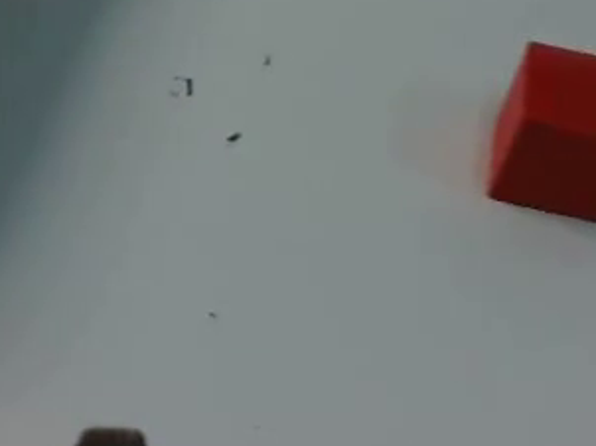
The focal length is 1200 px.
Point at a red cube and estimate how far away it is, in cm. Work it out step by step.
Location: (567, 141)
Endpoints: (553, 212), (586, 54)
Size in the image = sqrt((586 - 553)^2 + (212 - 54)^2) = 161 px
Real size ≈ 6.7 cm
Distance from the camera = focal length * real size / size in the image = 1200 * 6.7 / 161 = 49.9 cm
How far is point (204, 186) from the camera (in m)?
0.51
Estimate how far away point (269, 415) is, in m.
0.44
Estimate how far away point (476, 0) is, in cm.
60.5
